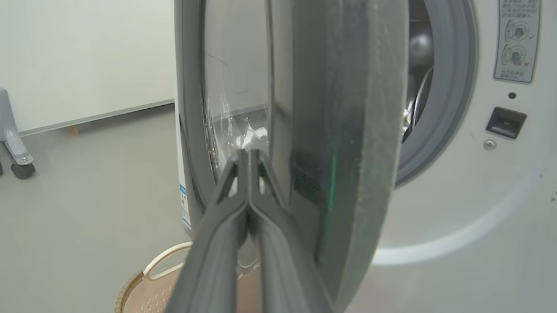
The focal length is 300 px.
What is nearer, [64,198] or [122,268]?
[122,268]

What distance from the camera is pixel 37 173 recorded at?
86.3cm

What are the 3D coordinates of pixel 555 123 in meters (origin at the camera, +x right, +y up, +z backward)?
(0.203, 0.025, -0.241)

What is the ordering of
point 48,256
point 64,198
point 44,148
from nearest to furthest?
point 48,256 → point 64,198 → point 44,148

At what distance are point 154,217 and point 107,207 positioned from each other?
0.15 m

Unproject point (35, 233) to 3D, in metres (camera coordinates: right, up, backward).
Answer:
(-0.593, -0.189, -0.649)

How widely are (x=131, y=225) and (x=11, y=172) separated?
52.5cm

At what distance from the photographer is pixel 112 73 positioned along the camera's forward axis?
1.02m

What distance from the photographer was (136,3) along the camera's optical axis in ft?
3.31

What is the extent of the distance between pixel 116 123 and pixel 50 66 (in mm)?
399

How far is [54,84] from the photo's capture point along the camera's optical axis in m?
0.91

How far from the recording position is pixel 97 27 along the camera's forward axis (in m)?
0.95

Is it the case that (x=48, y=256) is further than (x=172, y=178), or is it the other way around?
(x=172, y=178)

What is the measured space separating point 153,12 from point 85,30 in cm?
25.1

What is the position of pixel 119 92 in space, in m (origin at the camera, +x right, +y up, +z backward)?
(-0.602, 0.246, -1.059)

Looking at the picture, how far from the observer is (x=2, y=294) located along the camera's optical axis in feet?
1.64

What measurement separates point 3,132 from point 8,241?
462mm

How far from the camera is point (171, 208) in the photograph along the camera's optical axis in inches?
31.15

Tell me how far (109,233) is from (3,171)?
0.51 meters

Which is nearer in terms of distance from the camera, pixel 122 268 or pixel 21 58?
pixel 122 268

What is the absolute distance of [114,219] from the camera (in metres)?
0.73

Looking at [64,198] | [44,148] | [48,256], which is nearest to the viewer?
[48,256]

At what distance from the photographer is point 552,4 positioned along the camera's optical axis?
0.23 m
